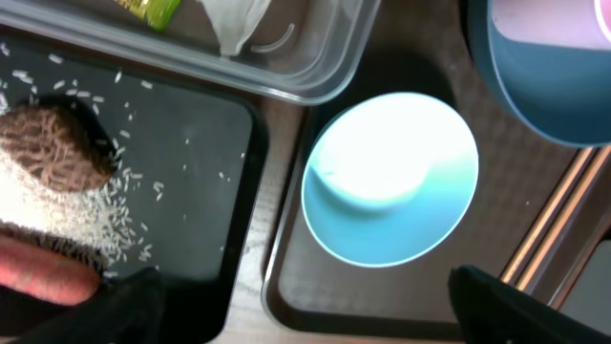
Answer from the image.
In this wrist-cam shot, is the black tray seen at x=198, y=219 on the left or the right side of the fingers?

left

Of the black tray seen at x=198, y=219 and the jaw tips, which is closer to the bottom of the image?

the jaw tips

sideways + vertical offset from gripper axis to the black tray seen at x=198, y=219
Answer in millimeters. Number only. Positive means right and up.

-80, -59

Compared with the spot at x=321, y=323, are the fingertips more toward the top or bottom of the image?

top

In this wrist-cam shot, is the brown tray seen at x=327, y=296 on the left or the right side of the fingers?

right

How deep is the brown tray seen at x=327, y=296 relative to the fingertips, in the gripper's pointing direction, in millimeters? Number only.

131

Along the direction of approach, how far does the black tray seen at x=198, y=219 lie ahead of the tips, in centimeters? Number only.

11.9

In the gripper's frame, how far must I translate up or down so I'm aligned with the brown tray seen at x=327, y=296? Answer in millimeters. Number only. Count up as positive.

-151

